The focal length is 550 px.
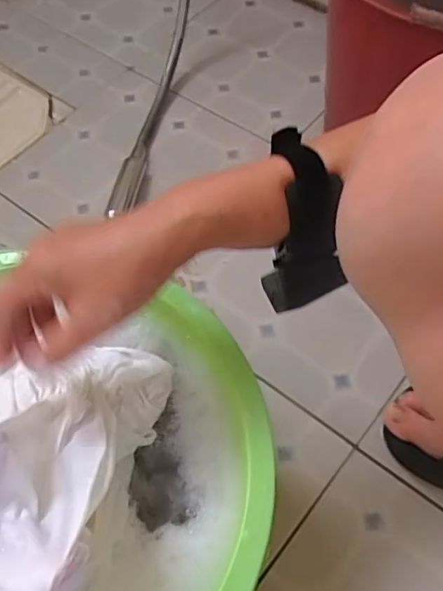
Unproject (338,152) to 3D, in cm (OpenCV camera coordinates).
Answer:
(7.0, -8.6, 34.7)

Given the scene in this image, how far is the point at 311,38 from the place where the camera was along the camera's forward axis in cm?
90.7

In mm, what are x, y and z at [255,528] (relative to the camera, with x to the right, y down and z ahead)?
(22, 156, 361)

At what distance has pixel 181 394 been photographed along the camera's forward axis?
454 millimetres

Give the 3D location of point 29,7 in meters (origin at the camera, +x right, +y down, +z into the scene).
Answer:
(-0.331, -0.488, 0.948)

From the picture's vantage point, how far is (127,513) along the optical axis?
41.2 cm

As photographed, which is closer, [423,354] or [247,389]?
[423,354]

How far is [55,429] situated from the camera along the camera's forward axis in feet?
1.279

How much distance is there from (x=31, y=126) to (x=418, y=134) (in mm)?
734

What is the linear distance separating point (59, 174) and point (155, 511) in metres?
0.515

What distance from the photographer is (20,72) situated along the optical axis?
35.00 inches

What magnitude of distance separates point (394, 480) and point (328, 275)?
285mm

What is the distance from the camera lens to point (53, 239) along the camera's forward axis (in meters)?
0.342

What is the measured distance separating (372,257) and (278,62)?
73.8cm

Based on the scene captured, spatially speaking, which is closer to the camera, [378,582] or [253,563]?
[253,563]

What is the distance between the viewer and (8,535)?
0.285 metres

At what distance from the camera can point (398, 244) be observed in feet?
0.720

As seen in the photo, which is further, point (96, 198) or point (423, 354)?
point (96, 198)

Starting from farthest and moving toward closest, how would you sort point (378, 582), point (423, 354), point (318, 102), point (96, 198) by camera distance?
point (318, 102) → point (96, 198) → point (378, 582) → point (423, 354)

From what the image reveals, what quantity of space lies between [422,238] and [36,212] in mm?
630

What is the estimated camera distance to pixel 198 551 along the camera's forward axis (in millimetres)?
380

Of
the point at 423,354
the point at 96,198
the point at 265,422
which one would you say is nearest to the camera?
the point at 423,354

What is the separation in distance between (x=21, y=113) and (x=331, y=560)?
29.11 inches
